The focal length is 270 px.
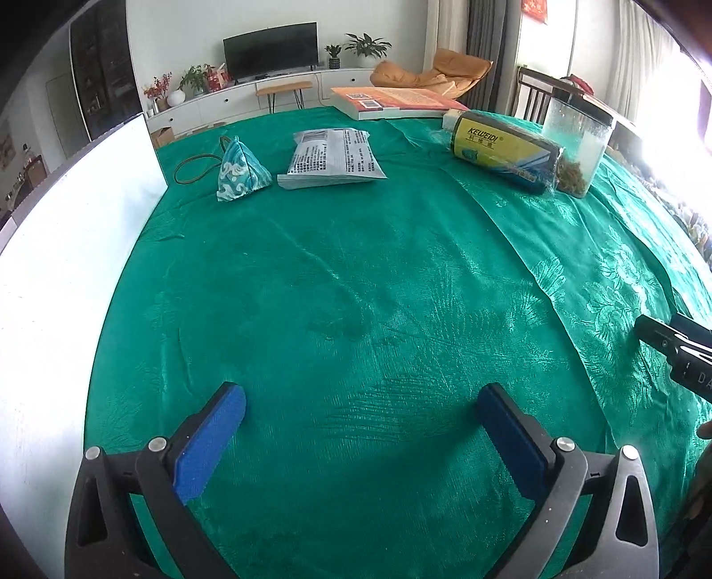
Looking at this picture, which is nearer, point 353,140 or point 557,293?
point 557,293

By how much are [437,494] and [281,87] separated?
270.9cm

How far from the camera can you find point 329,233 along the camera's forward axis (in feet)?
0.567

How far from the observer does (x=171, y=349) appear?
122 mm

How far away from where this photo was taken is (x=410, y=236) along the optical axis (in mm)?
171

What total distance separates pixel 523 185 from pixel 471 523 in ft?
0.902

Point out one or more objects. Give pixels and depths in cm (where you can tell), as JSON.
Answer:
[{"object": "orange book", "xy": [392, 100], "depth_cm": 33.8}, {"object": "jar", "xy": [579, 143]}, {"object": "green tablecloth", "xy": [356, 290], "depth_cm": 14.6}, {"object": "white box wall", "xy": [58, 267]}, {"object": "flat grey plastic packet", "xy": [332, 158], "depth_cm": 20.9}, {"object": "yellow-and-black wrapped roll", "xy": [505, 152], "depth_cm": 20.5}]

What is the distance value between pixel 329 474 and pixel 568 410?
0.389 feet

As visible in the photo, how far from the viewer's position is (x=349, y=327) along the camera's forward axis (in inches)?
5.20

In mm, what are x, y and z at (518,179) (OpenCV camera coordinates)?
(155, -123, 215)

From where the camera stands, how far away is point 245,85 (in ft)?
5.676

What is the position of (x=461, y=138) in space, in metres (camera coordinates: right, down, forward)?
(0.101, -0.166, 0.222)

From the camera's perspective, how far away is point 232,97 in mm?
1785

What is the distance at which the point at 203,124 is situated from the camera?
6.233 ft

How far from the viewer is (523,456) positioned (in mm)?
65

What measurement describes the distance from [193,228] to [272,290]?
0.106m

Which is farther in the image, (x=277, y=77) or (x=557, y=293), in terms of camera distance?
(x=277, y=77)

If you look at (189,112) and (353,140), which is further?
(189,112)
